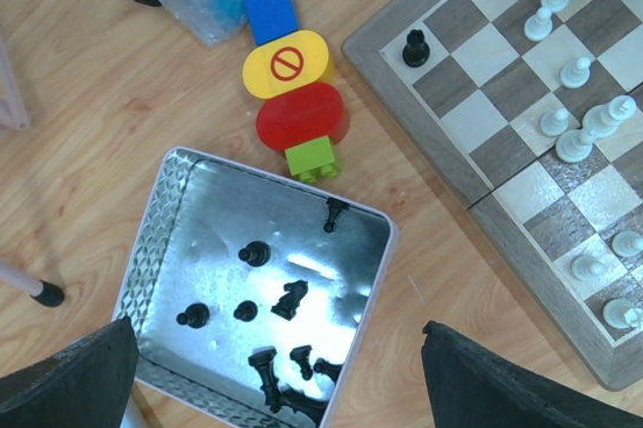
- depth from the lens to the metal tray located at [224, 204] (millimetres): 394
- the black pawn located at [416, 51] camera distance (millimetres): 322
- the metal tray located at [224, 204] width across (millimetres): 177
